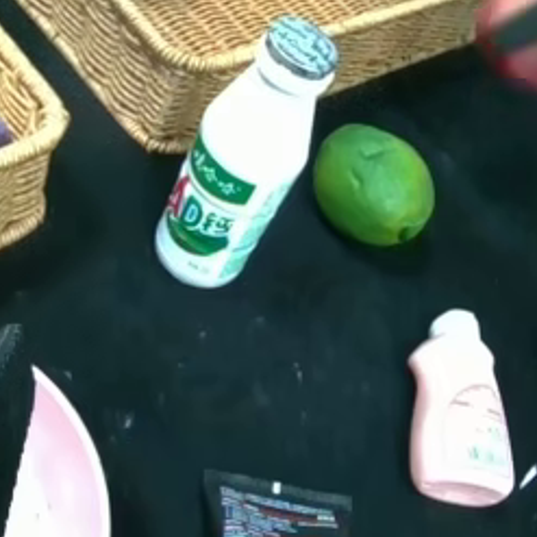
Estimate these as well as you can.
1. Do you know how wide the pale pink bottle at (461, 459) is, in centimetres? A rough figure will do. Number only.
5
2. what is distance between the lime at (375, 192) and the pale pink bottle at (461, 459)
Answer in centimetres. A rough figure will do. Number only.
16
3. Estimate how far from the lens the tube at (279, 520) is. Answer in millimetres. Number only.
320
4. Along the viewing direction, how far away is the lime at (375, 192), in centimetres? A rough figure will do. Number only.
40
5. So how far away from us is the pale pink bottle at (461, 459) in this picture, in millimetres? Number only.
353
